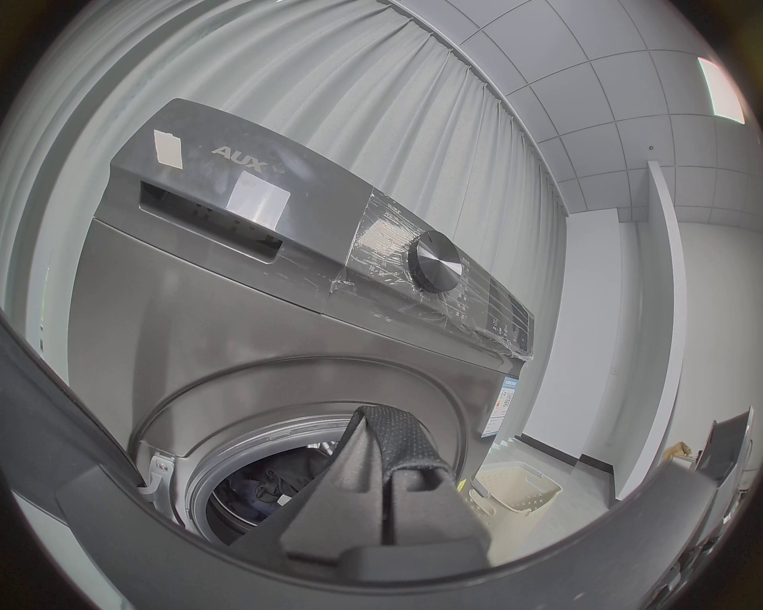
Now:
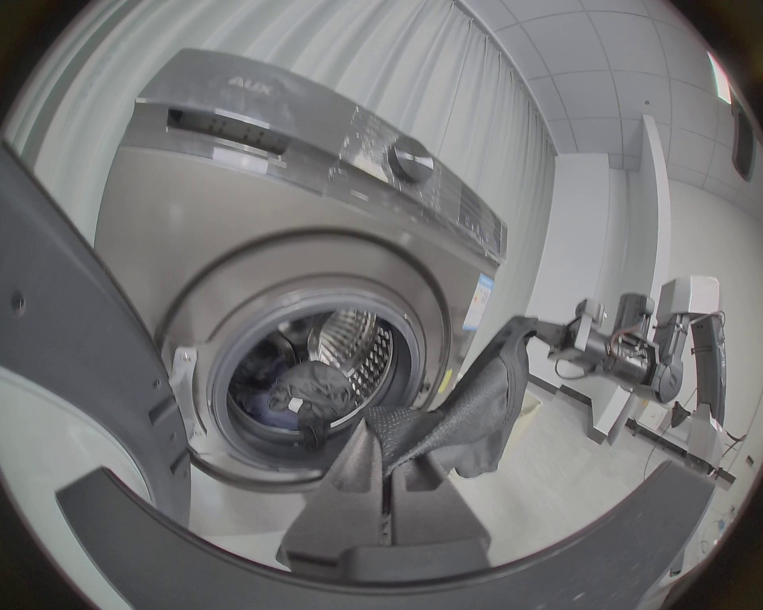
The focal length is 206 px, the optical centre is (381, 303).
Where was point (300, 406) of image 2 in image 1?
[290, 503]
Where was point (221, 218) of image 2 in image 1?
[198, 334]
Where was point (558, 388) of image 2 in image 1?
[578, 459]
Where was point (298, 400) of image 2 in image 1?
[288, 498]
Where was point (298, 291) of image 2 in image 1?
[289, 419]
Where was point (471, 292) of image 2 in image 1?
[494, 399]
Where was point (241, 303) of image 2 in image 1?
[223, 425]
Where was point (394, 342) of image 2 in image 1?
hidden
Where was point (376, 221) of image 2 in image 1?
[390, 341]
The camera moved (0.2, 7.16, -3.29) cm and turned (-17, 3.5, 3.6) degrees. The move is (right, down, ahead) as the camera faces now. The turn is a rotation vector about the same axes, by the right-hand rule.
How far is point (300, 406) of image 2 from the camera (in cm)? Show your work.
Same point in image 1: (290, 503)
Lens distortion: too large to triangulate
Depth by eye ~ 38.5 cm
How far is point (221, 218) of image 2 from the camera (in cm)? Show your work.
Same point in image 1: (198, 334)
Lens distortion: too large to triangulate
Depth by eye ~ 14.6 cm
